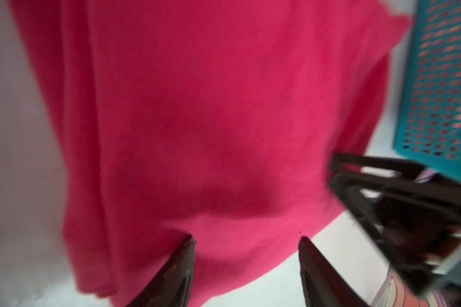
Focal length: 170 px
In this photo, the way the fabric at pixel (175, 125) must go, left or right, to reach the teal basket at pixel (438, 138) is right.
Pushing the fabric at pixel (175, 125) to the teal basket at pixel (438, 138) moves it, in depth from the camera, farther
